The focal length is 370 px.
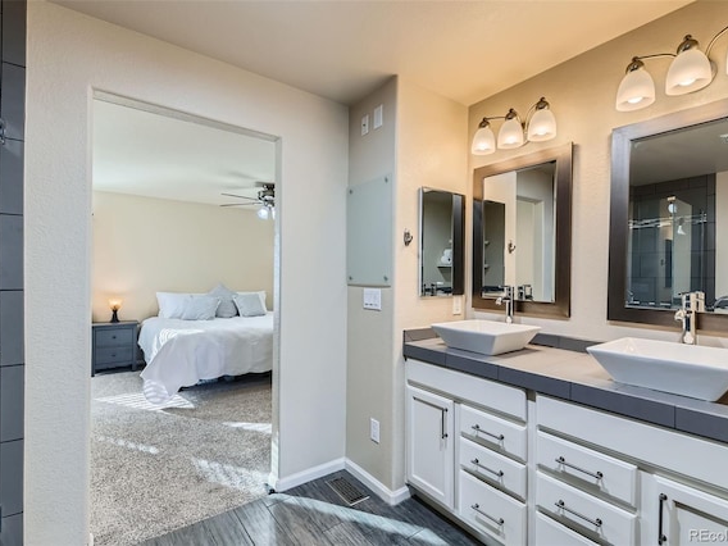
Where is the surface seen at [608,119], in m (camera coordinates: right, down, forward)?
(1.20, -0.75, 1.83)

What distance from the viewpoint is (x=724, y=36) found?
57.9 inches

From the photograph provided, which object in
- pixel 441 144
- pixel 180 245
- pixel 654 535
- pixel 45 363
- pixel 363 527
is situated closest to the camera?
pixel 654 535

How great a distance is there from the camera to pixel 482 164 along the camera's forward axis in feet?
7.83

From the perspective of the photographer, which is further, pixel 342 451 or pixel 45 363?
pixel 342 451

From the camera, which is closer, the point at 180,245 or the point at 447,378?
the point at 447,378

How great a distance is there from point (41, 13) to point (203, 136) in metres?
1.52

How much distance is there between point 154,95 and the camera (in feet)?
5.91

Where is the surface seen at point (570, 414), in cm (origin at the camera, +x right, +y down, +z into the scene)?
(77, 53, 139)

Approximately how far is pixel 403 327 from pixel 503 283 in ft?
2.26

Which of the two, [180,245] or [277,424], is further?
[180,245]

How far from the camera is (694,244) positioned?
158cm

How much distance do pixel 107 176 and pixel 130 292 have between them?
1814mm

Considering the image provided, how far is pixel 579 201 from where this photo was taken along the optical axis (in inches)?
76.3

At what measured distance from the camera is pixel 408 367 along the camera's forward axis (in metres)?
2.13

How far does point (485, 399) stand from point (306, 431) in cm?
118

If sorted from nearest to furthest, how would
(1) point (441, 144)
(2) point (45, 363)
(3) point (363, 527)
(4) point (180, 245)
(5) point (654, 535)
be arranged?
(5) point (654, 535) → (2) point (45, 363) → (3) point (363, 527) → (1) point (441, 144) → (4) point (180, 245)

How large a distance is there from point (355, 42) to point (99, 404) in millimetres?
3881

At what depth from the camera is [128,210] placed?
530 cm

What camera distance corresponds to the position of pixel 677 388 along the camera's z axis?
1190mm

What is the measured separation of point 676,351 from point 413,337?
118 centimetres

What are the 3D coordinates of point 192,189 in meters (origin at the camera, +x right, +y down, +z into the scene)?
(-2.27, -1.11, 4.91)

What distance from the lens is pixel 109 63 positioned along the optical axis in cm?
169
